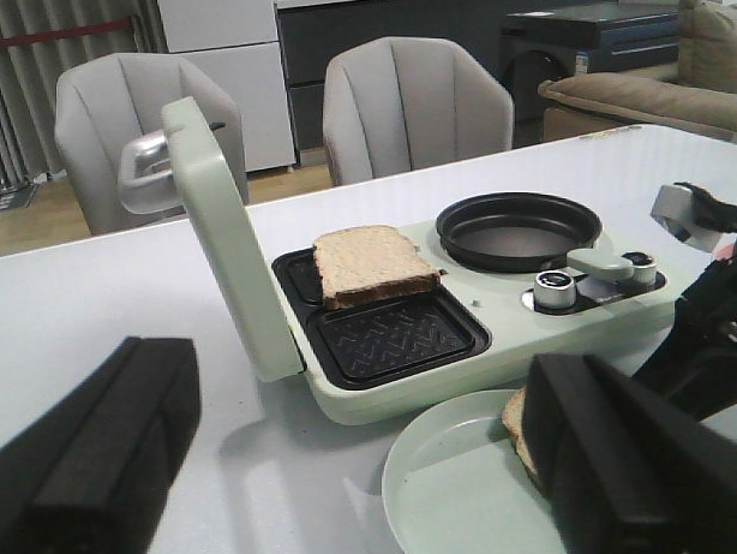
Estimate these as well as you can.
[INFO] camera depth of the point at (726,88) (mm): 1711
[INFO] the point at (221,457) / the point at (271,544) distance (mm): 93
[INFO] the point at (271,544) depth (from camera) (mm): 393
